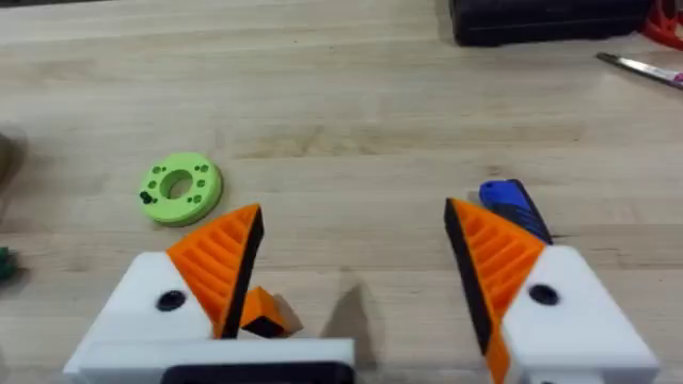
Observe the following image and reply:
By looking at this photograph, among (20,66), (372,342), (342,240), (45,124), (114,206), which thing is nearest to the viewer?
(372,342)

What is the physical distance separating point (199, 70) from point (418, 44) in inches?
12.01

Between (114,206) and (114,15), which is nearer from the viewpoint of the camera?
(114,206)

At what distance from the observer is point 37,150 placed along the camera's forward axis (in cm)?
50.5

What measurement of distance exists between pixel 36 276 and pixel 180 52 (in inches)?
13.32

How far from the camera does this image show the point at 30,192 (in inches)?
18.71

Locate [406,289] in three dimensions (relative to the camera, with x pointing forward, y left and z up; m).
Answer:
(0.381, -0.058, -0.101)

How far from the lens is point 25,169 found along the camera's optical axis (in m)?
0.49

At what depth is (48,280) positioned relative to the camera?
0.42 m

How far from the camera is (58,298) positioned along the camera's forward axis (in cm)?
41.0

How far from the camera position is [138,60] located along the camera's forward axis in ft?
1.85

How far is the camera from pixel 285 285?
394 mm

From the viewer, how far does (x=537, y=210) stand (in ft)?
1.23

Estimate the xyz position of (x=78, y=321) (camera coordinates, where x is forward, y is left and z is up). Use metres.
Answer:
(0.396, 0.273, -0.138)

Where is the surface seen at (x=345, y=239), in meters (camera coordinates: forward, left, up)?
(0.410, 0.001, -0.056)

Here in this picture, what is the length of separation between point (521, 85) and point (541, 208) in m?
0.16

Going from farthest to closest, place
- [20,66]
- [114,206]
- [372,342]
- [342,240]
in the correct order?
[20,66] > [114,206] > [342,240] > [372,342]

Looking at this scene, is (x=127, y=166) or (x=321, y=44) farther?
(x=321, y=44)

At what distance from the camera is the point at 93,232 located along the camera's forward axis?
442 millimetres

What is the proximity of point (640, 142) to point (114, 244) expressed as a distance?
59.2 centimetres

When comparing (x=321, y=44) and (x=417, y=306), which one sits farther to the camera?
(x=321, y=44)

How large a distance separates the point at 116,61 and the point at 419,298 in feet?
1.75

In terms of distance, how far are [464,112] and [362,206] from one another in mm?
172
